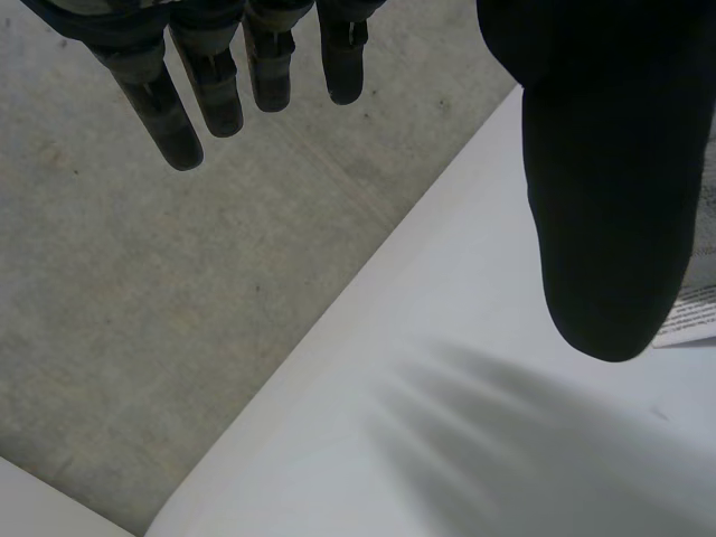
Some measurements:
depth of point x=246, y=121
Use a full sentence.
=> From where the picture was taken, point x=246, y=121 is about 63.0 cm away.
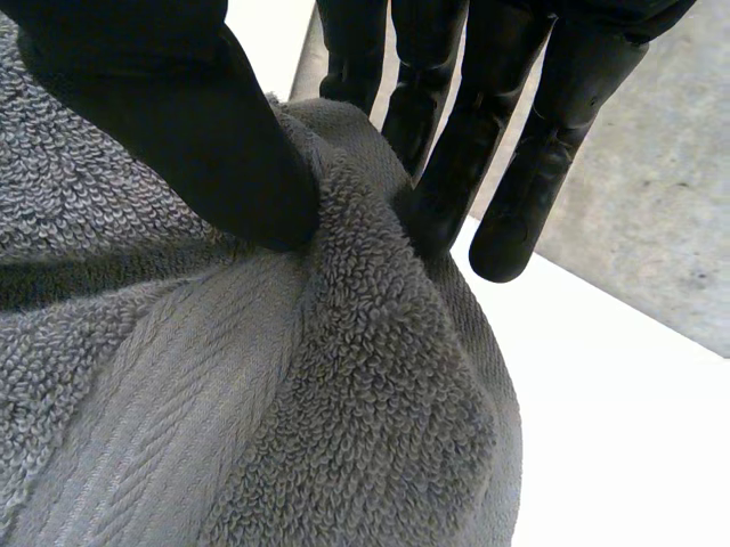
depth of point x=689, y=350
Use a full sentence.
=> From where the picture was taken, point x=689, y=350 is about 55.3 cm away.
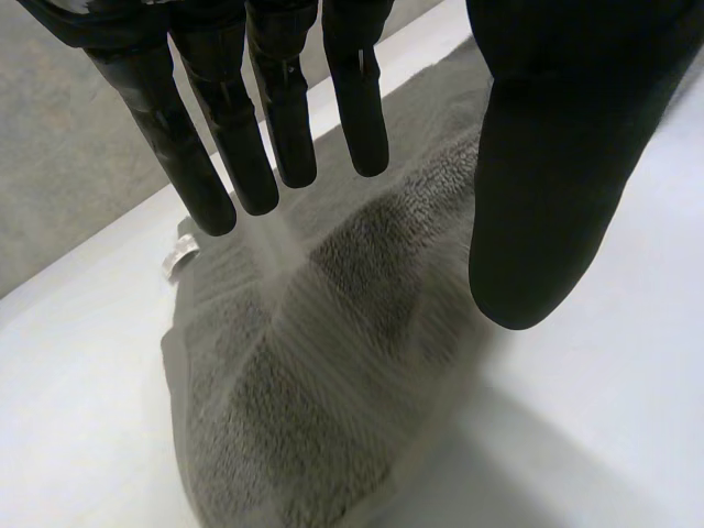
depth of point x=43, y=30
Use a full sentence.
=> From where the picture was taken, point x=43, y=30 is about 55.5 cm away.
